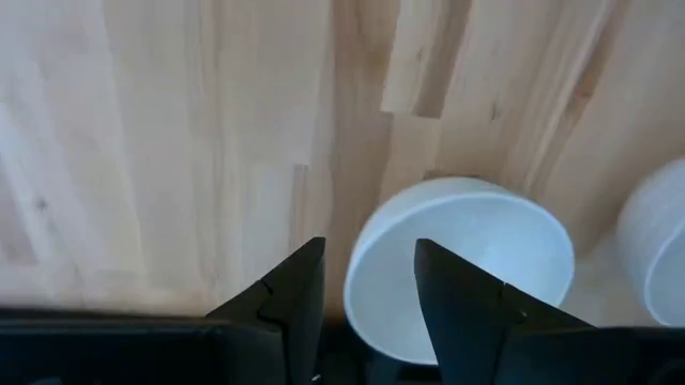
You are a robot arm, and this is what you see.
Taking 50 centimetres as the threshold, is the point at column 363, row 240 beyond it from the camera?
A: No B: Yes
A
Find the depth of the point at column 559, row 182.
A: 13 centimetres B: 28 centimetres C: 61 centimetres
B
In this picture, how far from the camera is the point at column 514, row 232?
A: 25 centimetres B: 53 centimetres
A
Find the distance between the point at column 498, row 335 and the point at column 533, row 93.
A: 15 centimetres B: 10 centimetres C: 23 centimetres
C
The point at column 498, row 335 — depth?
A: 3 centimetres B: 6 centimetres
B
In terms of depth, which comes first from the camera: the point at column 466, row 286 or the point at column 533, row 93?
A: the point at column 533, row 93 B: the point at column 466, row 286
B
